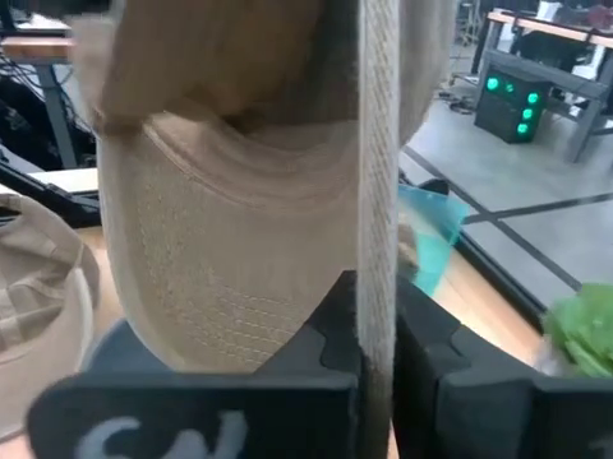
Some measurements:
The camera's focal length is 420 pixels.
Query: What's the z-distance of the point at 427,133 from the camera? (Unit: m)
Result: 3.34
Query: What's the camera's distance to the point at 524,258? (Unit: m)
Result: 2.02
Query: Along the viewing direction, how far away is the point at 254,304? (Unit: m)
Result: 0.16
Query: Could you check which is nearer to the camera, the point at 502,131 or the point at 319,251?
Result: point at 319,251
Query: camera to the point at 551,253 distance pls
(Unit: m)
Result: 2.06
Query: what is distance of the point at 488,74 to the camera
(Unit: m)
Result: 3.37
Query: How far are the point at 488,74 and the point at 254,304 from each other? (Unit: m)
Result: 3.80
